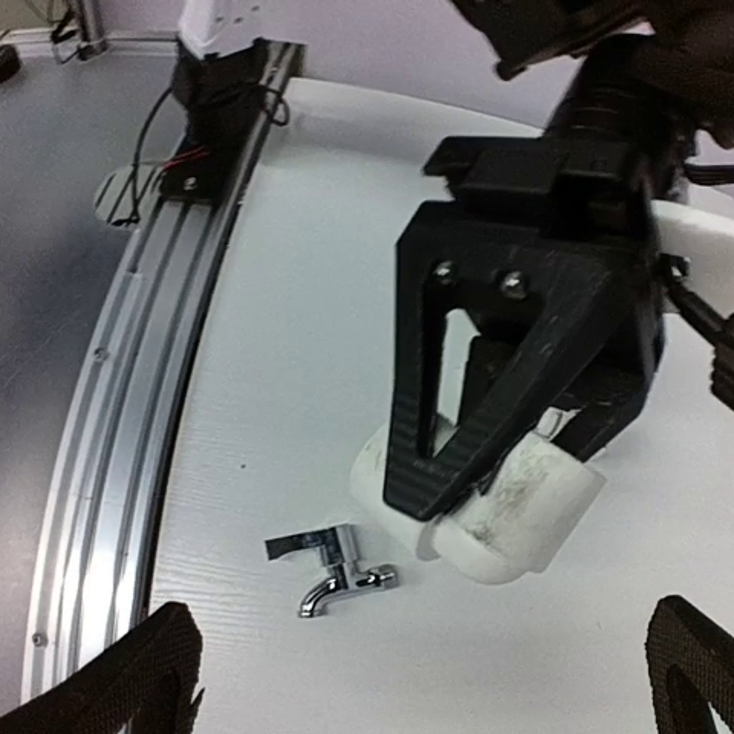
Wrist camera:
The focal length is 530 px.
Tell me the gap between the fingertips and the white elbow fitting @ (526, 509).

about 4 centimetres

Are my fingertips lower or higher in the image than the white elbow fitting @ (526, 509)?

lower

